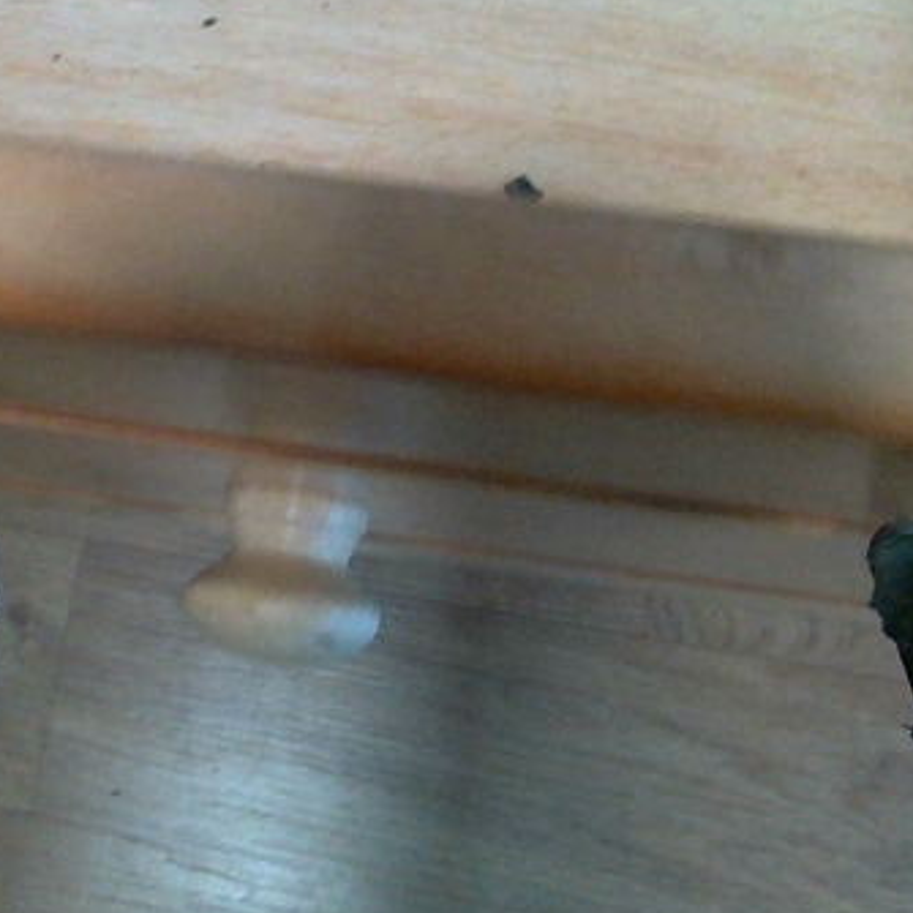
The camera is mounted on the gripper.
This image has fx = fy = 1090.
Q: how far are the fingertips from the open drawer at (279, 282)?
It's 3.7cm.
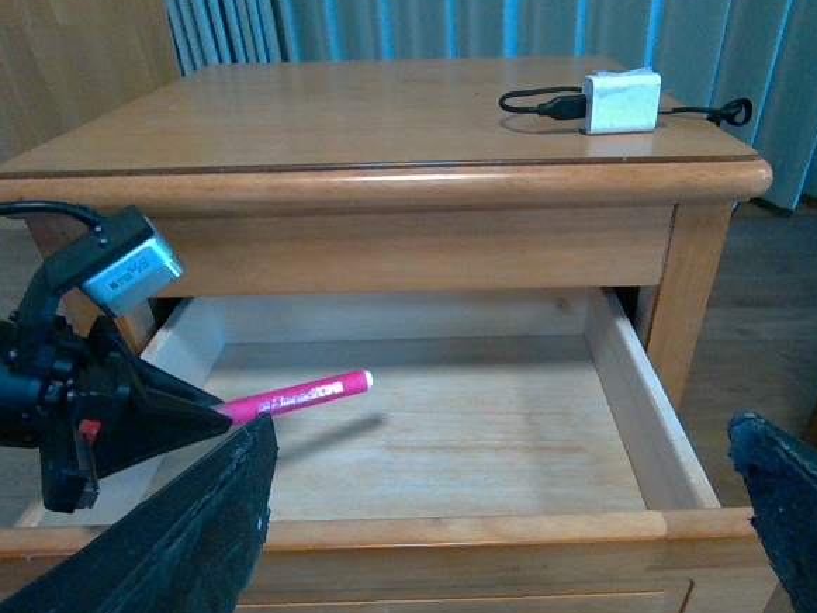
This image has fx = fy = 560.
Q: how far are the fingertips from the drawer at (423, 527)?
It's 15.0cm.
